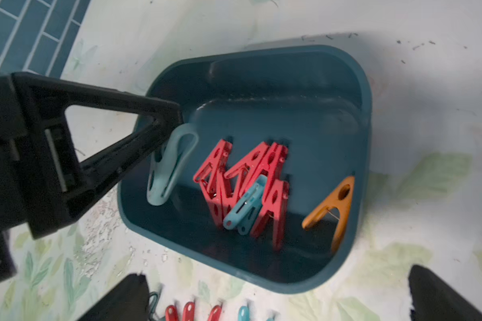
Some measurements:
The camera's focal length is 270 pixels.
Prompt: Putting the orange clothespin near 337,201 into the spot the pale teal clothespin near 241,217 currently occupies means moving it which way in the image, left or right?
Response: left

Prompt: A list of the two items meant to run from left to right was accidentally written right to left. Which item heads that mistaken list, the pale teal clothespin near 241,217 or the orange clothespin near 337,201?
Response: the orange clothespin

